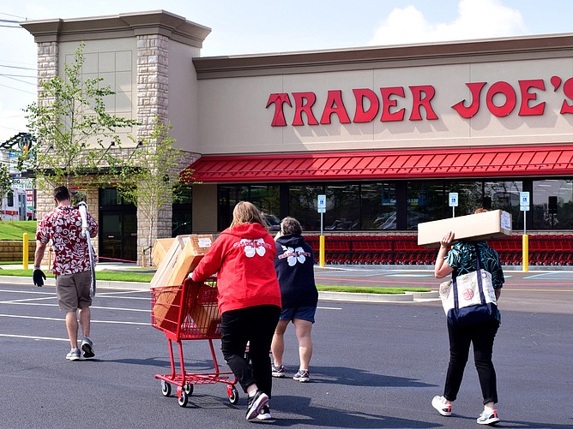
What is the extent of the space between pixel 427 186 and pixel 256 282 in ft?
86.9

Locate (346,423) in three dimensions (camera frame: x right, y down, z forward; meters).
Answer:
(0.51, 1.78, 7.34)

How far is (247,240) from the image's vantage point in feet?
24.6

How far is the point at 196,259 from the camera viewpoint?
7885 mm

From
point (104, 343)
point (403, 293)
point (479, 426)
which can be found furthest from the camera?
point (403, 293)

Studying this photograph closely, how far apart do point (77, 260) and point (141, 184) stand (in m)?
21.5

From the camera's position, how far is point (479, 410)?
25.8 ft

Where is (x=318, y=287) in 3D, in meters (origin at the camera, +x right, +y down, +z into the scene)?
(0.77, 1.74, 20.58)

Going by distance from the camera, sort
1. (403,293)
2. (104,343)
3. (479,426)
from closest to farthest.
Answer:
(479,426) < (104,343) < (403,293)

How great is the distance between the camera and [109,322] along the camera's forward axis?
47.7 ft

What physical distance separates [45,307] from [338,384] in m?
9.32

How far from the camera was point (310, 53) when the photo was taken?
34175 millimetres

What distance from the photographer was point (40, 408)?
784cm

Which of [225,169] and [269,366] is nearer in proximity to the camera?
[269,366]

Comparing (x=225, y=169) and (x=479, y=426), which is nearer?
(x=479, y=426)

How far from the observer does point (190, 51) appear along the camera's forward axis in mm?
35416

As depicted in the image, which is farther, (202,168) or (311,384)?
(202,168)

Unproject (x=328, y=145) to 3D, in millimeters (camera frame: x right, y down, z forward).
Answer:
(1687, -2761, 34282)

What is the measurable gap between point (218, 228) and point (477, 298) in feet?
95.3

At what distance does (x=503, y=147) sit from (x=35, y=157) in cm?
1686

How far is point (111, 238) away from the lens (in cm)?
3534

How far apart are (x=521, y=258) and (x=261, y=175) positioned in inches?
406

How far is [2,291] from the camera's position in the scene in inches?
819
